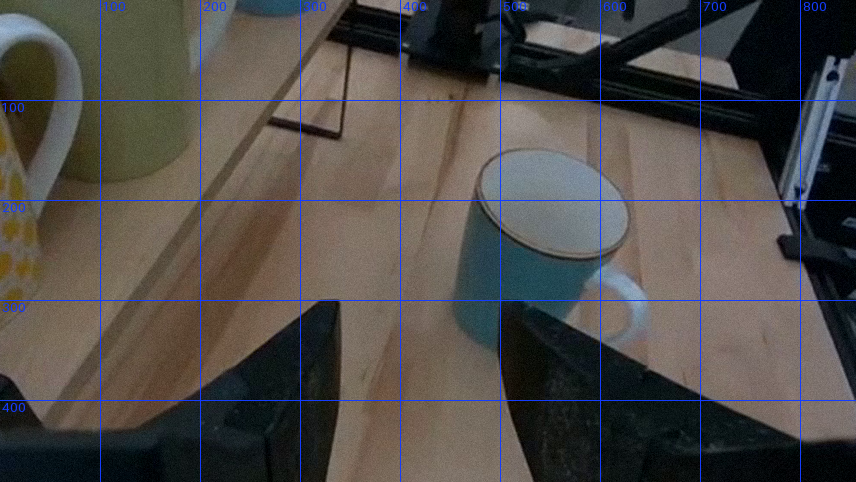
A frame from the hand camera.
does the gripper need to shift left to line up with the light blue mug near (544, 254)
No

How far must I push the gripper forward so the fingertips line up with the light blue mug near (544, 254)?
7.8 inches

